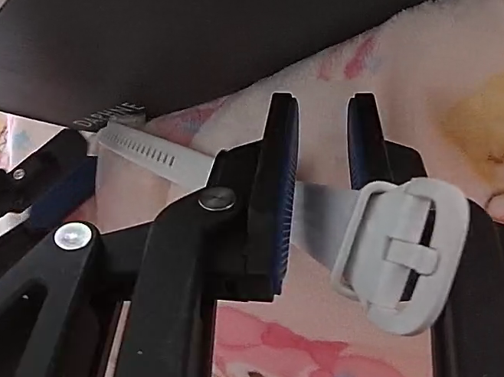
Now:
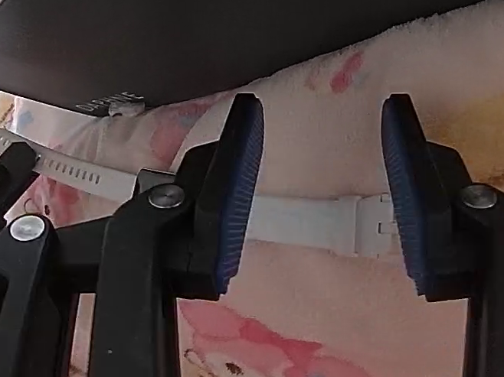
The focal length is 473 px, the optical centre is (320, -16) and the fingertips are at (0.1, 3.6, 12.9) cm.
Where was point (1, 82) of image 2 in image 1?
out of view
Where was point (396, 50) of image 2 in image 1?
[408, 31]
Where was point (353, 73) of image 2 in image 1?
[366, 57]
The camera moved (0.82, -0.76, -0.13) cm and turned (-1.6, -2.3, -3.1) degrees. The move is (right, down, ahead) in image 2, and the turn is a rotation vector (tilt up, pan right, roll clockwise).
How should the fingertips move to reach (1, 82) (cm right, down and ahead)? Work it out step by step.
Same point in image 1: out of view, so can't triangulate
Estimated depth ≈ 20.4 cm
Right of the camera ≈ -16.8 cm
Down from the camera ≈ 5.1 cm
Offset = (right, down, depth) − fingertips = (-16.8, 5.1, 20.4) − (0.1, 3.6, 12.9) = (-16.9, 1.5, 7.5) cm
Would the fingertips close on that exact spot? no
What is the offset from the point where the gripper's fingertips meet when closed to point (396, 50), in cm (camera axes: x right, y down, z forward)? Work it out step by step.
Same point in image 1: (408, 31)
Lens distortion: small
With the camera's turn undone = (408, 31) rotated by (1.6, 2.3, 3.1) degrees = (425, 23)
Disparity in x = 425 − 396 = 29 px
Pixels from centre = 425 − 320 = 105 px
Depth = (focal length × move right − pixels from centre × move ahead) / disparity = (473 × 0.82 − 105 × (-0.13)) / 29 = (387.86 − (-13.65)) / 29 = 401.51 / 29 = 13.8 cm
Right of the camera = (x − centre x) × depth / focal length = (396 − 320) × 13.8 / 473 = 2.2 cm
Down from the camera = (y − centre y) × depth / focal length = (50 − (-16)) × 13.8 / 473 = 1.9 cm
Offset = (right, down, depth) − fingertips = (2.2, 1.9, 13.8) − (0.1, 3.6, 12.9) = (2.1, -1.7, 0.9) cm
Would the fingertips close on that exact spot? maybe
